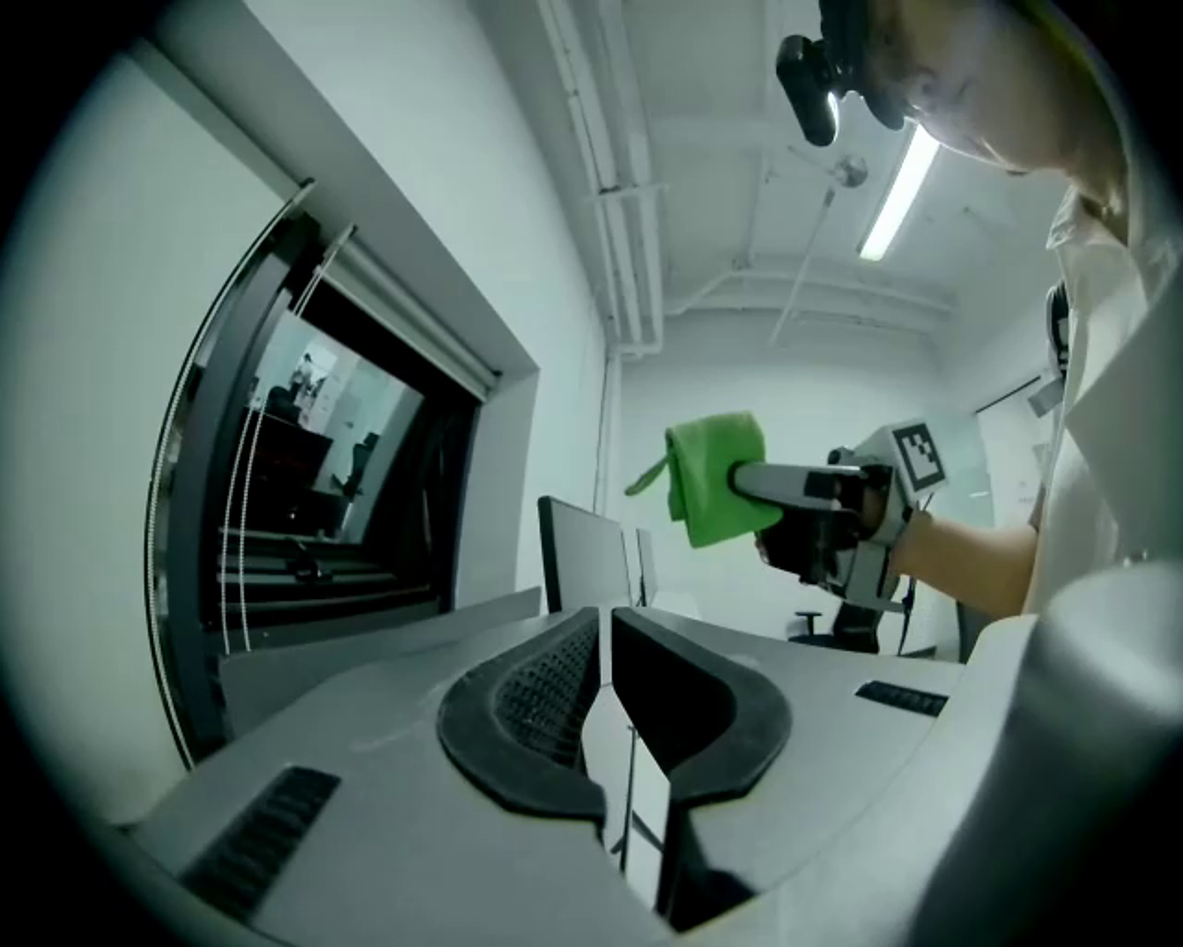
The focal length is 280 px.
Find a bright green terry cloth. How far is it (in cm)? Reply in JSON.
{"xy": [705, 448], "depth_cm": 21.3}
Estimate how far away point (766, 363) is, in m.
2.31
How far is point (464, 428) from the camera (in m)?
1.00
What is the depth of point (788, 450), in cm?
211.7
